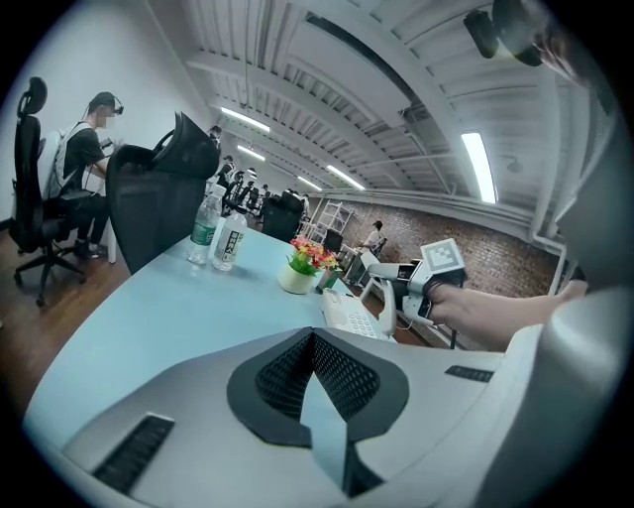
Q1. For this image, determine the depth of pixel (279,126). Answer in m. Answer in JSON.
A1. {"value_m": 3.103}

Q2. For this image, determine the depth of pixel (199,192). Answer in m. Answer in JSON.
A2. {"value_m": 0.502}

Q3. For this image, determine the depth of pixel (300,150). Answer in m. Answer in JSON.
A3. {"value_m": 4.221}

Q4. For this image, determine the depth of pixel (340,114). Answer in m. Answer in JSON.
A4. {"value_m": 2.066}

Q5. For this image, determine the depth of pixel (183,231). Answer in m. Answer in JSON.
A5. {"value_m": 0.422}

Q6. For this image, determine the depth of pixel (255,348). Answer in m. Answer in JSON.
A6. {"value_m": 0.073}

